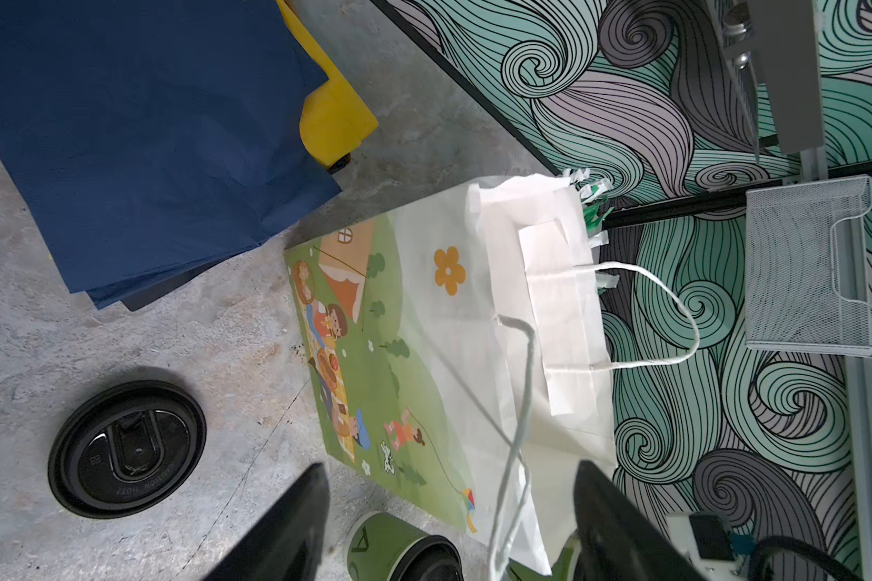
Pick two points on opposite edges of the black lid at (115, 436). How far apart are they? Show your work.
True size ~ 8.7 cm
Opposite edges: (88, 400), (162, 498)
Size in pixels = sqrt((162 - 88)**2 + (498 - 400)**2) = 123 px
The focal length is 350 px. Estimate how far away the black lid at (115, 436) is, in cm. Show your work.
Distance from the camera = focal length * true size / size in pixels = 350 * 8.7 / 123 = 24.8 cm
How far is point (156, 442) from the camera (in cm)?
27.0
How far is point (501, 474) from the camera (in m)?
0.191
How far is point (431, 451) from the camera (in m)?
0.232
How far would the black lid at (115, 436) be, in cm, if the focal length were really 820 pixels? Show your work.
Distance from the camera = focal length * true size / size in pixels = 820 * 8.7 / 123 = 58.0 cm
